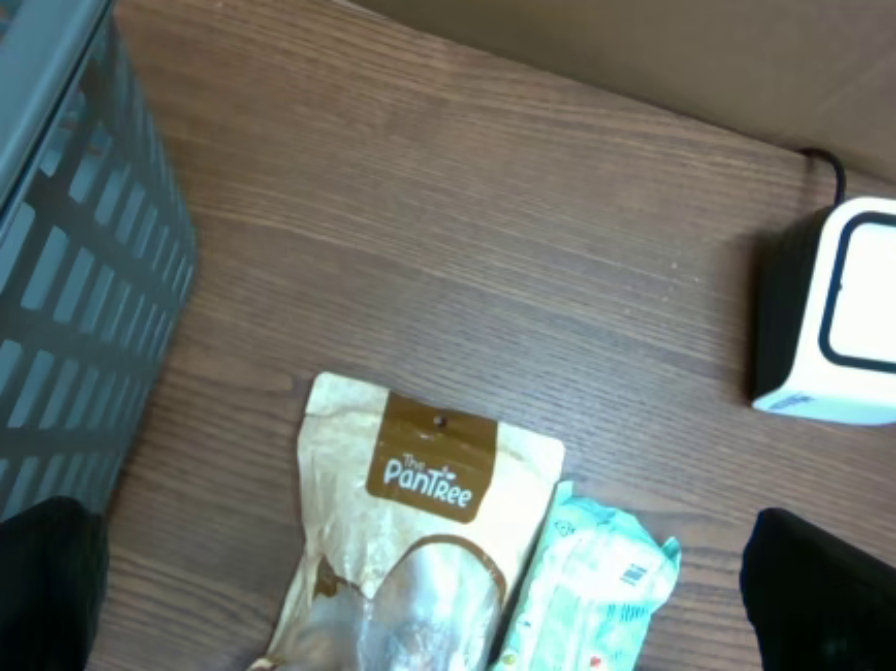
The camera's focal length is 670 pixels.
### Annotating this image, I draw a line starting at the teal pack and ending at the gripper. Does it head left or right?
left

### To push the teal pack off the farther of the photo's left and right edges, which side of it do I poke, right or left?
right

